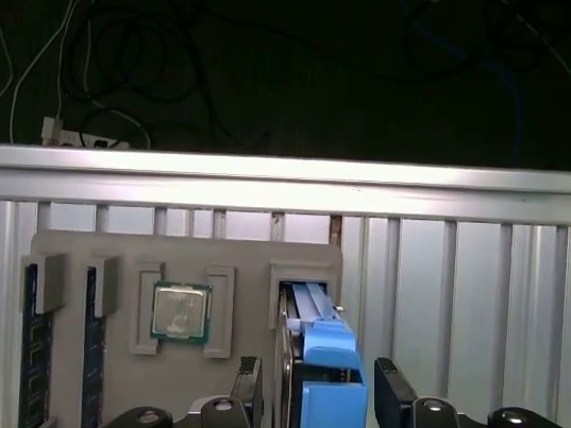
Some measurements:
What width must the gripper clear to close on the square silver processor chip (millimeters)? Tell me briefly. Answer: Around 34 millimeters, I'd say.
